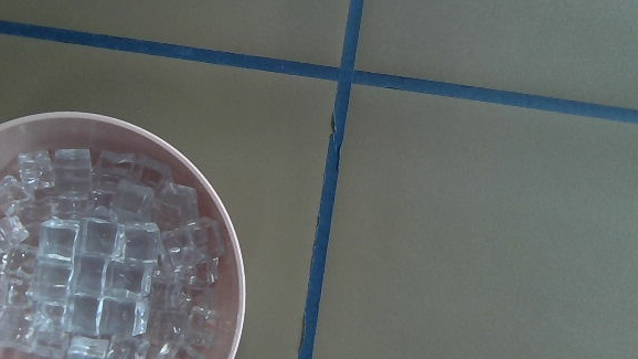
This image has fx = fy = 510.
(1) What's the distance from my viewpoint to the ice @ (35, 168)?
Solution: 32.9 centimetres
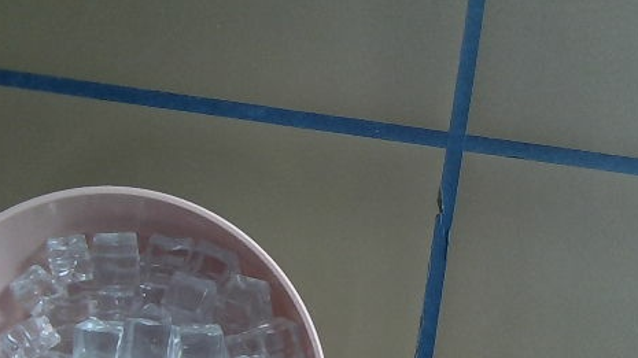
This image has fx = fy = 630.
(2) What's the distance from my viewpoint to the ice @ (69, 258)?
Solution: 32.8 centimetres
